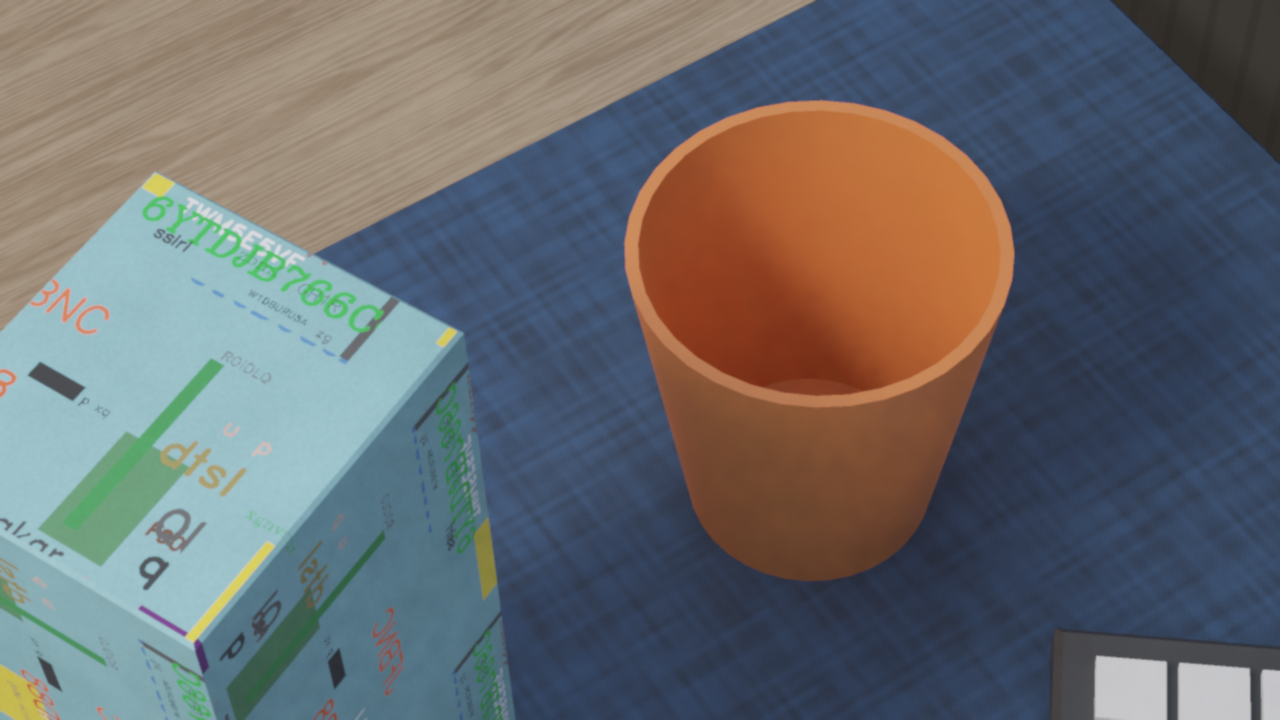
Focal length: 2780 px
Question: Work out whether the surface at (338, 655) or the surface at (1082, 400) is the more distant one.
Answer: The surface at (1082, 400).

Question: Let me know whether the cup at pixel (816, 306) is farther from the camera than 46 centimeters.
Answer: Yes.

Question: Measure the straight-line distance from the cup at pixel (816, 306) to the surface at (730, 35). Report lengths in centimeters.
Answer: Approximately 92.7 centimeters.

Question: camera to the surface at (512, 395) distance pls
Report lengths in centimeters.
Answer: Approximately 71.2 centimeters.

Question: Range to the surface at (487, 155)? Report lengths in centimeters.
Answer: Approximately 155.2 centimeters.

